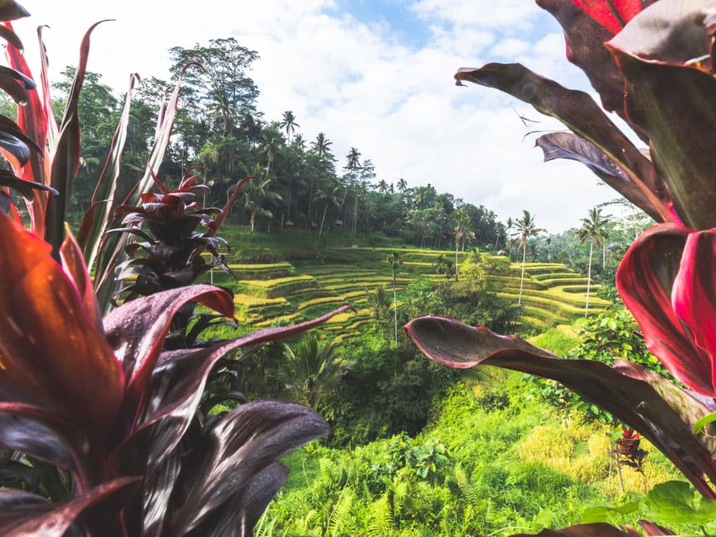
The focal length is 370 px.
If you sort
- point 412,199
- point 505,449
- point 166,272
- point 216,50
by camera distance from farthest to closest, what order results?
point 412,199, point 216,50, point 505,449, point 166,272

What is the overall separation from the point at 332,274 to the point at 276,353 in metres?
7.41

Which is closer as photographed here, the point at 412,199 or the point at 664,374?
the point at 664,374

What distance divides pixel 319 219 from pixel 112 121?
1020 centimetres

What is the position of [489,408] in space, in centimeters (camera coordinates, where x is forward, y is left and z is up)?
(998, -355, -379)

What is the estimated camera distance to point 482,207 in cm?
2988

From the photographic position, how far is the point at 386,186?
1164 inches

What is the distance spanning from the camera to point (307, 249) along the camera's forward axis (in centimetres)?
1931

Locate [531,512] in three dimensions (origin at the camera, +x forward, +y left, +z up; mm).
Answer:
(3739, -1768, -2477)

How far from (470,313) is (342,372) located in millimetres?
6448

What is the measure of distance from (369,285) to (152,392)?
1787 centimetres

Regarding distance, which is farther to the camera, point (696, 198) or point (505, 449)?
point (505, 449)

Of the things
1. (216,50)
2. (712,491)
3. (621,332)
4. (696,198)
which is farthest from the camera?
(216,50)

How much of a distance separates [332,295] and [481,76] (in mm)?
15971

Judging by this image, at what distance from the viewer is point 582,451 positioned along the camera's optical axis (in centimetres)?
515

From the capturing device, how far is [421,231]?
84.4 feet

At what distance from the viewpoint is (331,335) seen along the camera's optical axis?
14.2m

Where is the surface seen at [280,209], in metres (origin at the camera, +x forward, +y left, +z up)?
(19.63, 3.97, 3.06)

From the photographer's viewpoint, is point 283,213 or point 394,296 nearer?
point 394,296

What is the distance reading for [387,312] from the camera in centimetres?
1447

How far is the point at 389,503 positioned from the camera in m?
3.13

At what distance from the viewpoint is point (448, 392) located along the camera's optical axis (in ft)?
37.0

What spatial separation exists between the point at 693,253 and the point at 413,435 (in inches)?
443
